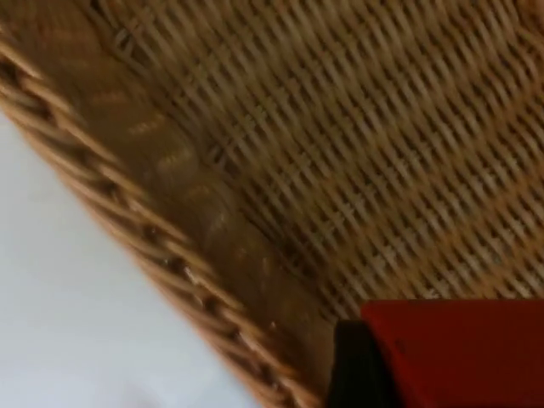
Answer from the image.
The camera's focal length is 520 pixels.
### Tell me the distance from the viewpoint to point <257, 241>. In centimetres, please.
19.1 cm, roughly.

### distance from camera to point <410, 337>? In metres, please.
Its depth is about 0.094 m.

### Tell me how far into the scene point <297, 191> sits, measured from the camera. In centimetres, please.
The camera is 19.7 cm from point <297, 191>.

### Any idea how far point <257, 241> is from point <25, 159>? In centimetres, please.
roughly 9.0 cm

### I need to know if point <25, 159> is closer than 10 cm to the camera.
No

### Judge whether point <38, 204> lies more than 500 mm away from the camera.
No

